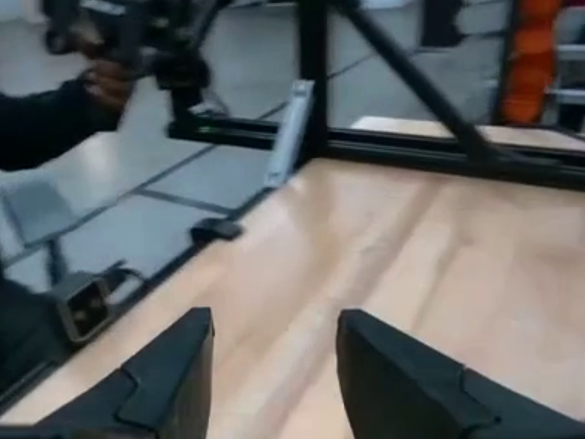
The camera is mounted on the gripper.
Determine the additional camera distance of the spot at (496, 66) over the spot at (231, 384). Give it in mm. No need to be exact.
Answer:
approximately 2161 mm
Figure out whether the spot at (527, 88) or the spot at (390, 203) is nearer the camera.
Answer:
the spot at (390, 203)
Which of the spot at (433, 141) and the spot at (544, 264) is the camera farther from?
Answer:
the spot at (433, 141)
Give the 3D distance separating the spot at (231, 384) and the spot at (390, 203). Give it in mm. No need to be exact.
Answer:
approximately 308 mm
